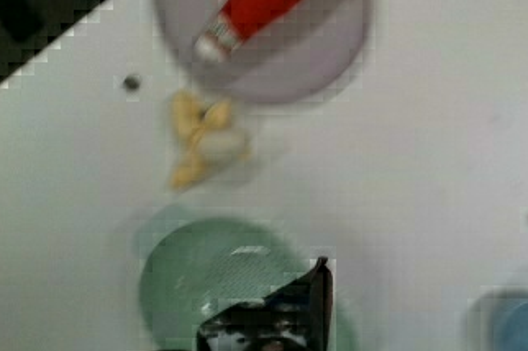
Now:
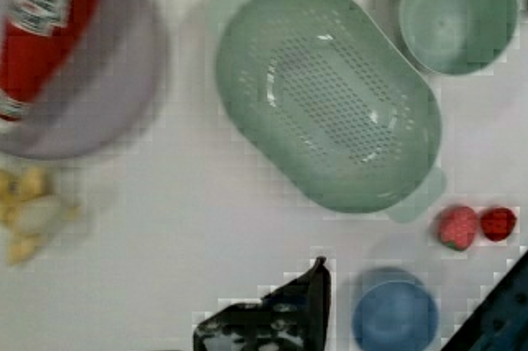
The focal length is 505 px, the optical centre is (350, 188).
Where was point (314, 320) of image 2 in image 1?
on the gripper
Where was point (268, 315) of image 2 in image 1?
on the gripper
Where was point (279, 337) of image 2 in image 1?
on the gripper
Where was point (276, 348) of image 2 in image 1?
on the gripper
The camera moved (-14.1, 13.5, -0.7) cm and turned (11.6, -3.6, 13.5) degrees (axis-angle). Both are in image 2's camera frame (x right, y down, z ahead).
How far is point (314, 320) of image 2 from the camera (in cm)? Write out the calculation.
Same point in image 1: it moves with the camera, so can't triangulate
Depth by eye ≈ 11.8 cm
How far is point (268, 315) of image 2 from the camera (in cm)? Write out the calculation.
Same point in image 1: it moves with the camera, so can't triangulate
Depth by eye ≈ 11.7 cm
